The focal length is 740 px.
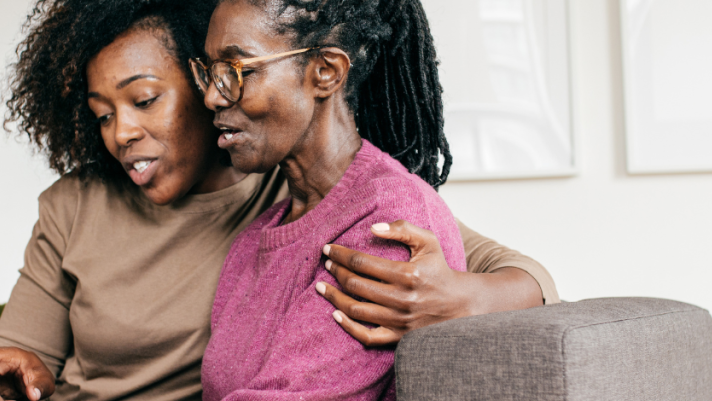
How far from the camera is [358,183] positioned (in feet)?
3.42

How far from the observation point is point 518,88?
7.35 feet

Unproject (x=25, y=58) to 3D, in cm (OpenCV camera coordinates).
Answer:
(-69, -30, 155)

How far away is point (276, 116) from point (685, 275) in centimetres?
169

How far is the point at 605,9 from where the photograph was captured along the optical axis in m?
2.25

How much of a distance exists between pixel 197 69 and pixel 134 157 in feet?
0.71

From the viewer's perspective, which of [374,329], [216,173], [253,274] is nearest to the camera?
[374,329]

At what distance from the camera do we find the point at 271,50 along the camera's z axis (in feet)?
3.38

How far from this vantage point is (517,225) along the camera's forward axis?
2.29 meters

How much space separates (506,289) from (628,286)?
131cm

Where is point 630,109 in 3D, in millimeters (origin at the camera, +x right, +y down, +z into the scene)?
(819, -272, 2213)

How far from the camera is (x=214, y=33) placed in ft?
3.52

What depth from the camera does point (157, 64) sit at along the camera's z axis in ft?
4.40

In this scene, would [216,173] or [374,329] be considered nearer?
[374,329]

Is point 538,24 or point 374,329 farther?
point 538,24

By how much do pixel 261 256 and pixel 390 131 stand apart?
12.6 inches

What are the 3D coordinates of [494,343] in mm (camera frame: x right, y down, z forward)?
(161, 166, 869)

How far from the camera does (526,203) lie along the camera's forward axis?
229 centimetres

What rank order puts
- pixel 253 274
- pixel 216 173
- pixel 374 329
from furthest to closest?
1. pixel 216 173
2. pixel 253 274
3. pixel 374 329

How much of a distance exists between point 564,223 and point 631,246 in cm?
22

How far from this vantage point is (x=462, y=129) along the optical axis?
2.26m

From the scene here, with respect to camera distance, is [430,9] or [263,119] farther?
[430,9]

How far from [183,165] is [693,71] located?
161 centimetres
